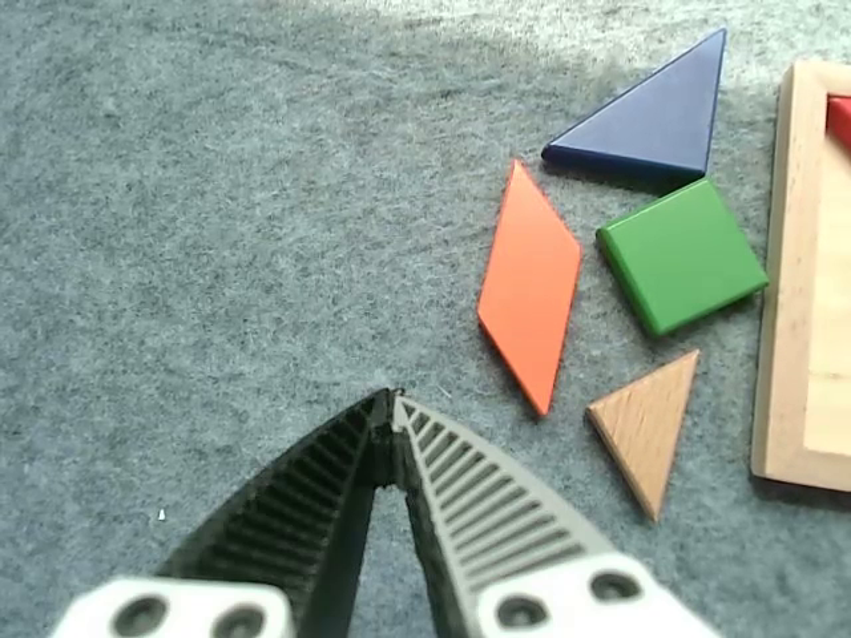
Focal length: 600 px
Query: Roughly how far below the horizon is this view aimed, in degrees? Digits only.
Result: 80
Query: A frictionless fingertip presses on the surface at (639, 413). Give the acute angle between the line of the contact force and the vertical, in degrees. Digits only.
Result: 1
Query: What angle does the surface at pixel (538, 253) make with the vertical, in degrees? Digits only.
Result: 89
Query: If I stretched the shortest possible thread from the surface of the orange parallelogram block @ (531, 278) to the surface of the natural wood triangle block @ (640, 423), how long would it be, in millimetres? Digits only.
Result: 11
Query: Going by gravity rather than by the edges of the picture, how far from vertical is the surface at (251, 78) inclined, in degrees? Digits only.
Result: 90
